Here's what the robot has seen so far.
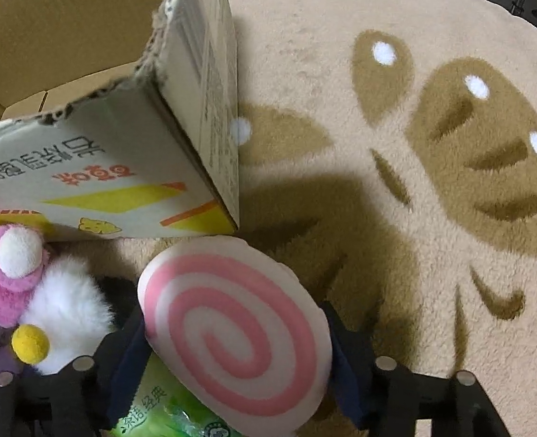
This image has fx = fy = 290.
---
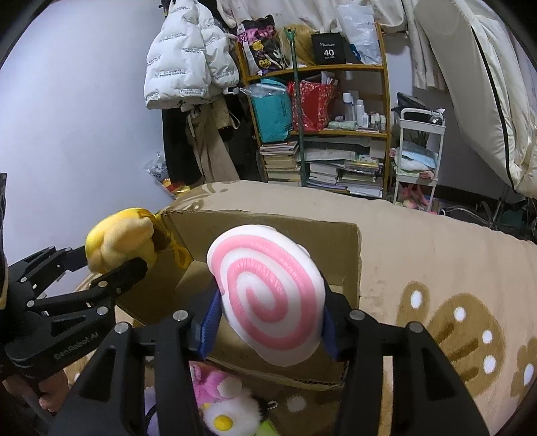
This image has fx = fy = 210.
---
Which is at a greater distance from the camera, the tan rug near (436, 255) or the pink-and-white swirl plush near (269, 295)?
The tan rug.
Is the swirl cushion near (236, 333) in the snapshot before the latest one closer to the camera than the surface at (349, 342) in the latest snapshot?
No.
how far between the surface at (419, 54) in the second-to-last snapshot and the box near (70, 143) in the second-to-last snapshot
23 cm.
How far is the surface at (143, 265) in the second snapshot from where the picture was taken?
14 cm.
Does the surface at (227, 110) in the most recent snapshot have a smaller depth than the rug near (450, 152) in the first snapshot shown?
No.
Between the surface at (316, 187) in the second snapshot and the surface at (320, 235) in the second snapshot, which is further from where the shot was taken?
The surface at (316, 187) in the second snapshot.
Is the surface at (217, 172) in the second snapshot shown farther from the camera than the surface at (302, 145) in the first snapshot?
Yes.
